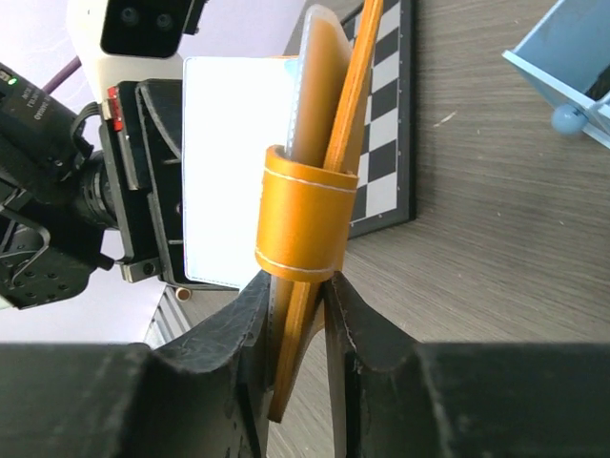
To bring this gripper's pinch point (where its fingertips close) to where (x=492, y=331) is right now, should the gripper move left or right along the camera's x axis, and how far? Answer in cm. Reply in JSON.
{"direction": "right", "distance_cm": 12.8}

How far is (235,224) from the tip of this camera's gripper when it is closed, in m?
0.036

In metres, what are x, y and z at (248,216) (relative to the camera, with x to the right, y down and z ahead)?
(-0.022, -0.005, 0.162)

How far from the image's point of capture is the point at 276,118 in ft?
0.491

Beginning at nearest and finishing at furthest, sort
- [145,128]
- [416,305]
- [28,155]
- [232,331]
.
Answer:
[232,331] < [145,128] < [28,155] < [416,305]

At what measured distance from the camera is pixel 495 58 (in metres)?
0.345

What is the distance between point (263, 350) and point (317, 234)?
0.106 feet

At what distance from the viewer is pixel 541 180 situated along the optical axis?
28.1 centimetres

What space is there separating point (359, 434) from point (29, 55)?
0.744 meters

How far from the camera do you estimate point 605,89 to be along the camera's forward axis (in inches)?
10.16

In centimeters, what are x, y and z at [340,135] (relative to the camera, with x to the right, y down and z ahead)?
(0.9, -2.3, 10.1)

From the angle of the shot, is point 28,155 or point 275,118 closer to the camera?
point 275,118

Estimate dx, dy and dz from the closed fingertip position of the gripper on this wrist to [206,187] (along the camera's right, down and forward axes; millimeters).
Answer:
(-38, -34, 15)

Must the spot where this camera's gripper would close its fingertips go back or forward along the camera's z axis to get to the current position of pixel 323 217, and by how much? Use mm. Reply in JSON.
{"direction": "back", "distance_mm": 48}

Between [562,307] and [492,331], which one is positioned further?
[492,331]

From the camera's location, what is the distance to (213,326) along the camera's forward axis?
3.56 inches

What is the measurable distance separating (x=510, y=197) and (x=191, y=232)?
233mm

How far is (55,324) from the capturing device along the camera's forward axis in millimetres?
739

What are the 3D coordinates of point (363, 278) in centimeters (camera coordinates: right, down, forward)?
(5.5, 4.6, 38.9)

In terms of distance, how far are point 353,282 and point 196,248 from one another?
0.248 meters

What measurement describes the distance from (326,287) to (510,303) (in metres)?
0.198

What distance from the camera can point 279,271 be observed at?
105 millimetres

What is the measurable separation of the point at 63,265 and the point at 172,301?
50.9cm

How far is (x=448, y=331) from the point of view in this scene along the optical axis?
0.989ft

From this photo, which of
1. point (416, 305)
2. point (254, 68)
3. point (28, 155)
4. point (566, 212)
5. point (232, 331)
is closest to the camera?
point (232, 331)

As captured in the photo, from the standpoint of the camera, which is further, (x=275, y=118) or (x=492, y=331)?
(x=492, y=331)

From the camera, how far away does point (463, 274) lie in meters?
0.307
